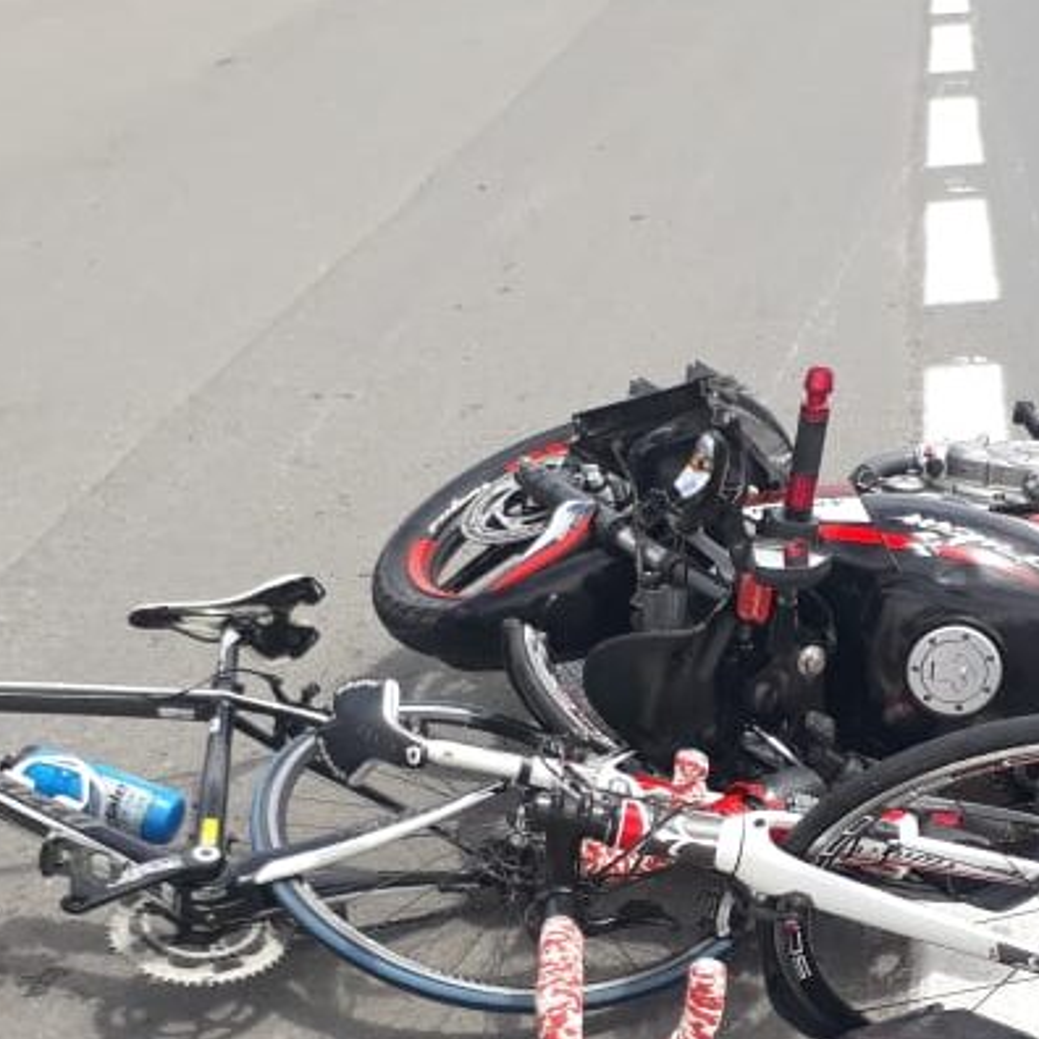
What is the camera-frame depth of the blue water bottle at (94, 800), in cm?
319.7
